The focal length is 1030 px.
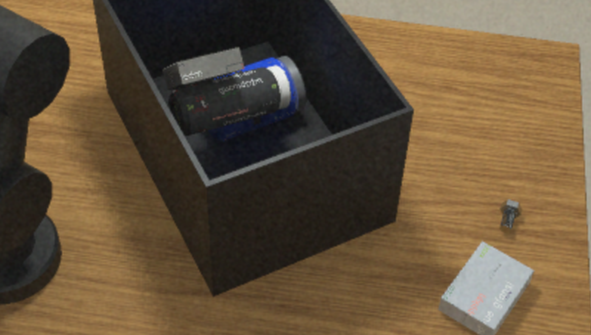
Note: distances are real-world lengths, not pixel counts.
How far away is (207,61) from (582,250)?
1.773 feet

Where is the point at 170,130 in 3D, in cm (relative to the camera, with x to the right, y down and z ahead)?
(-14.2, -4.2, 117.7)

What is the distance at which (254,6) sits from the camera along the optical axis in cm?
148.9

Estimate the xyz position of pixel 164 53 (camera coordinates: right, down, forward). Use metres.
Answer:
(-0.188, -0.163, 1.475)

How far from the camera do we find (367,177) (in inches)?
49.00

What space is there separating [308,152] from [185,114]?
0.206 meters

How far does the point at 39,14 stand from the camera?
1.587m

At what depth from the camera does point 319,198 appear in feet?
4.031

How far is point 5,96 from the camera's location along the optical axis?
1.049 meters

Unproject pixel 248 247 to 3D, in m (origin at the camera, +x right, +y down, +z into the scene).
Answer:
(-0.055, 0.094, 1.234)

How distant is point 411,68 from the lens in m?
1.534

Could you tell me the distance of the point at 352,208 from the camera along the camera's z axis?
1.281 meters

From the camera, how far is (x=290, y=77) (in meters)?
1.403

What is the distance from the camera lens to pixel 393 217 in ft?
4.415
